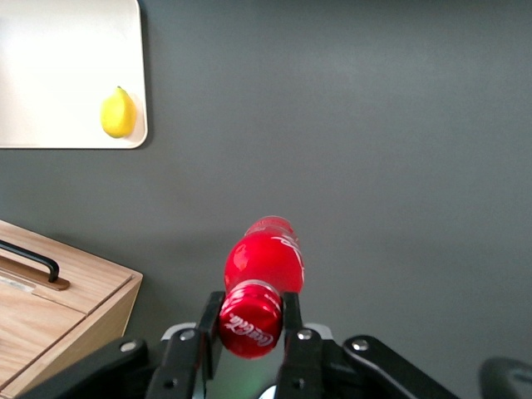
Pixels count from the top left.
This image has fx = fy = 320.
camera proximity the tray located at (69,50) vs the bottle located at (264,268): bottle
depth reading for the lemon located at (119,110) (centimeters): 52.6
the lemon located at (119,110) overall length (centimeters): 8.5
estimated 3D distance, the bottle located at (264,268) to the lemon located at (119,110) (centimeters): 47.1
